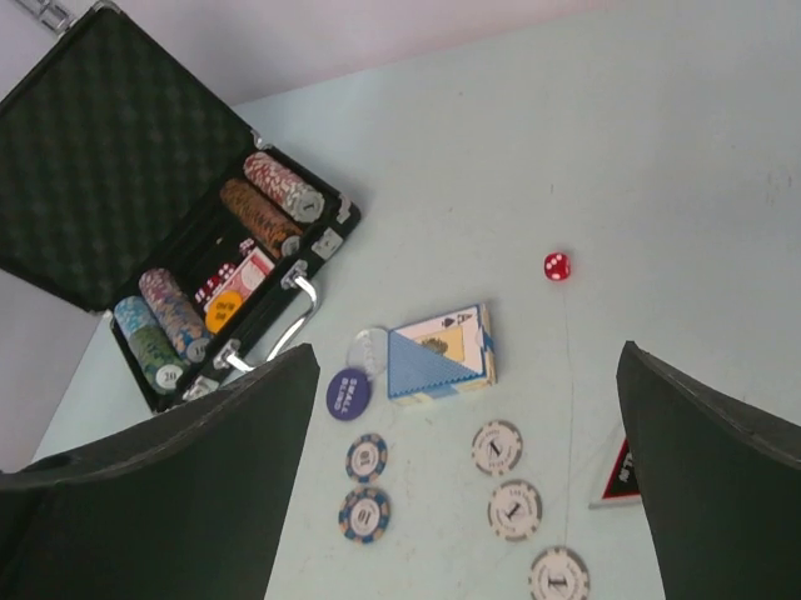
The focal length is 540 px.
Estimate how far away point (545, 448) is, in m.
0.393
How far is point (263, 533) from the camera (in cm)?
11.2
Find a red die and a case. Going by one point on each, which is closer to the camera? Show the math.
Red die: at (556, 263), depth ≈ 44.0 cm
Case: at (80, 181), depth ≈ 59.8 cm
Compare the depths: 44.0 < 59.8
Closer: red die
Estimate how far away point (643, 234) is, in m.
0.434
